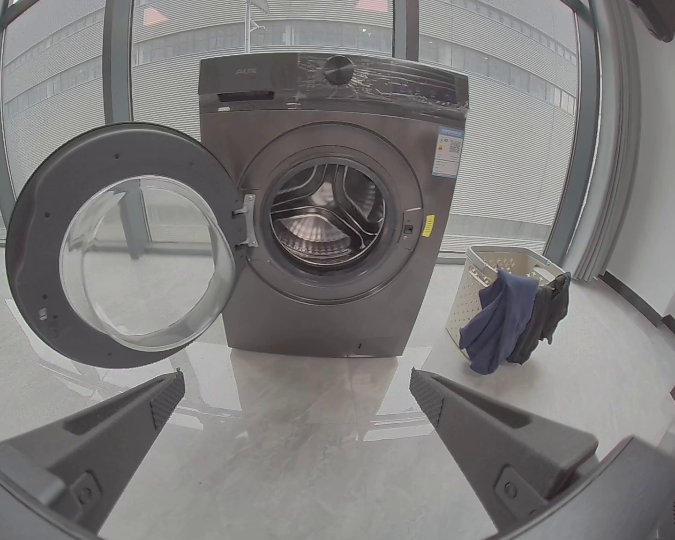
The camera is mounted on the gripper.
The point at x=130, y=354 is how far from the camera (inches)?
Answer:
Maybe 13.4 in.
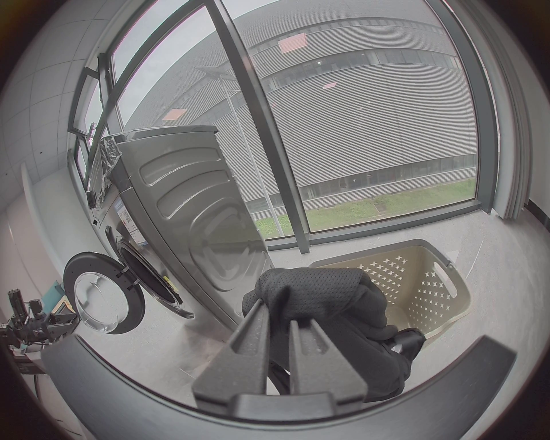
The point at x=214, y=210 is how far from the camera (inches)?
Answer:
Maybe 17.0 in.
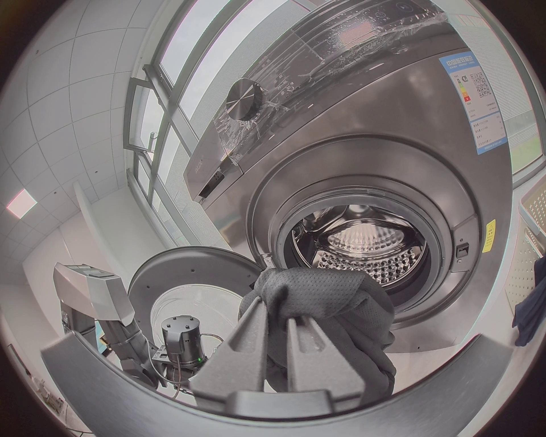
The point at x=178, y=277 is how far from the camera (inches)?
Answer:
Maybe 11.2 in.
